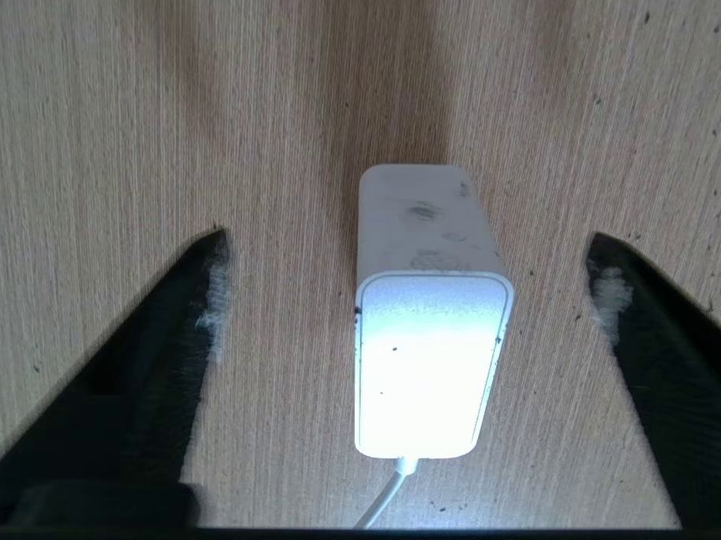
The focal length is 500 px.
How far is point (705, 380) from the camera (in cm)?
8.0
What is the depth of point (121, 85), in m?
0.146
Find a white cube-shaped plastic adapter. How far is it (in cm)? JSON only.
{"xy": [432, 288], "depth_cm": 9.7}
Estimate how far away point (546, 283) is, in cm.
17.0
